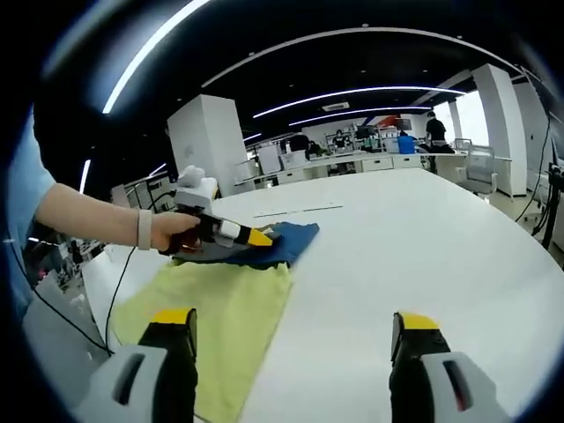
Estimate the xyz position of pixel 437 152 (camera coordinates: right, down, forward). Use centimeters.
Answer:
(194.0, -98.5, 177.7)

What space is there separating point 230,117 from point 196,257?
134.21 inches

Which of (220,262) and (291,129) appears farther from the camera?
(291,129)

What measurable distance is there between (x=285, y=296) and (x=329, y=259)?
0.095 metres

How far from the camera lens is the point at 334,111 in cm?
534.0

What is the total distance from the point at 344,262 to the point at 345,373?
0.554ft

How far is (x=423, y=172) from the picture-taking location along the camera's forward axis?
73.4 cm

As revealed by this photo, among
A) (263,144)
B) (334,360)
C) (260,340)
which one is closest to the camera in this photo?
(334,360)

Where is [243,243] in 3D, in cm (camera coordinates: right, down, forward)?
(-7.7, 2.7, 28.7)

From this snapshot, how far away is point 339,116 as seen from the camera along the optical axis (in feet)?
18.077

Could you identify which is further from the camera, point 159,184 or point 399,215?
point 159,184

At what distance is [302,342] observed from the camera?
0.500 ft

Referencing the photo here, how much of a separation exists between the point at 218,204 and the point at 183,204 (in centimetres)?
93.4

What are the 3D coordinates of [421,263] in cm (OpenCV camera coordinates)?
(17.6, 5.0, 20.5)

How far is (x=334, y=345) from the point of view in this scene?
14.0 centimetres

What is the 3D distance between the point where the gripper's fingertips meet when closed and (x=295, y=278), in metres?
0.130

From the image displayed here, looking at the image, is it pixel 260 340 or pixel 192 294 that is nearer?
pixel 260 340

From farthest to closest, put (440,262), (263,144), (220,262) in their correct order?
(263,144) > (220,262) > (440,262)

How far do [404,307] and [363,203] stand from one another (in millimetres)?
379

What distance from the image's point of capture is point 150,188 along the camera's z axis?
15.648 ft

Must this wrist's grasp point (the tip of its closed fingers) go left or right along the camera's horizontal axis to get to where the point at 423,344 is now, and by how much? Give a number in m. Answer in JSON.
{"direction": "right", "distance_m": 0.049}

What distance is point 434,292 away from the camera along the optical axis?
15.3cm

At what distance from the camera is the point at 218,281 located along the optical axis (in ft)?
0.917

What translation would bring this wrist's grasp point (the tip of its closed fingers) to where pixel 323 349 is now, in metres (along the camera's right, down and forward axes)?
(0.017, 0.056, 0.012)

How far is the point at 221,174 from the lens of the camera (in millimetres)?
2719

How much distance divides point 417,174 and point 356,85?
452.5cm

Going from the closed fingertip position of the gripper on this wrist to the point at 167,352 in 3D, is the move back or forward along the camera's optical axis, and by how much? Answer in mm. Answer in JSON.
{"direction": "back", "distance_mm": 76}
